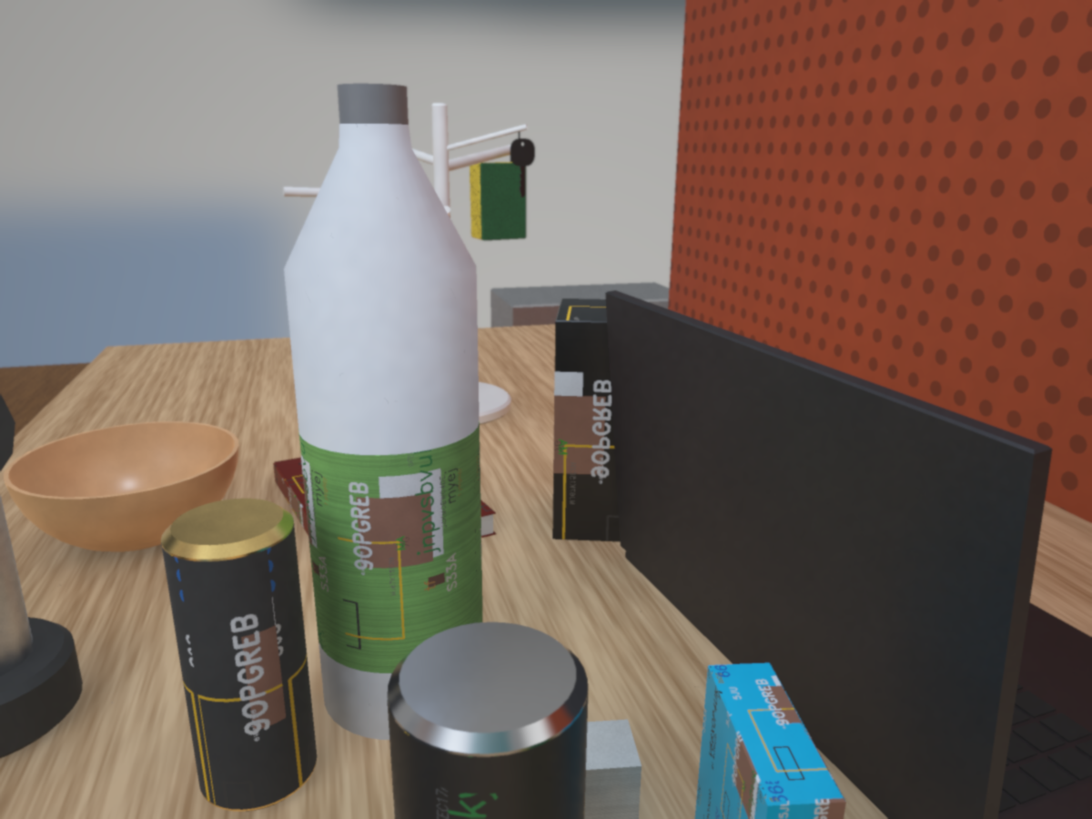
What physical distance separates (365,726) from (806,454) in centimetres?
25.6

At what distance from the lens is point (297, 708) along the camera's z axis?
14.09 inches

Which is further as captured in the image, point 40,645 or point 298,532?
point 298,532

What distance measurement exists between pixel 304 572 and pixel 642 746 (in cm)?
27.6

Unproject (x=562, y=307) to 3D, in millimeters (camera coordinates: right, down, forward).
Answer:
(13, -78, 606)

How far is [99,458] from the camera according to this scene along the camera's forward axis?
0.65m

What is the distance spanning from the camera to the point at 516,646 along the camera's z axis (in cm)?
27.6

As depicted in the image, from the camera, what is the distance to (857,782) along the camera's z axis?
37.4cm

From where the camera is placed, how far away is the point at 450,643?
277 mm

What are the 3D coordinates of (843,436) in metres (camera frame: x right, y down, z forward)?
(0.124, 0.011, 0.332)

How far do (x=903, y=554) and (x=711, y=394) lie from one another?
13.8cm

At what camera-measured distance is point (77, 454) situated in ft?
2.11

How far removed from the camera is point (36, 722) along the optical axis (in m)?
0.40

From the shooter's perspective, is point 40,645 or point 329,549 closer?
point 329,549

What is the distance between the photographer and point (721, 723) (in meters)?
0.31

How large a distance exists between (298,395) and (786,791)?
0.26 m

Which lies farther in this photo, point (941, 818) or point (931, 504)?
point (941, 818)
